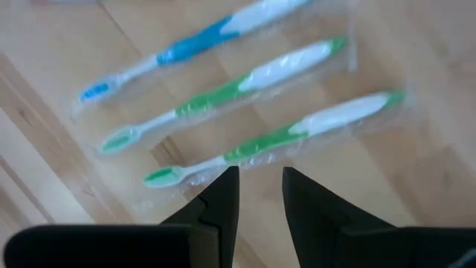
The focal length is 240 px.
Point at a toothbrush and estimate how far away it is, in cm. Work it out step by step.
Location: (331, 118)
Edges: (145, 185), (403, 93)
Size in pixels = √((403 - 145)² + (185 - 93)²) = 274 px
Physical size ≈ 19.5 cm
Depth = focal length × physical size / size in pixels = 240 × 19.5 / 274 = 17.1 cm
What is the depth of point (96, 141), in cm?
19.7
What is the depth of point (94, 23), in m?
0.18
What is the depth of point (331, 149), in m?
0.16
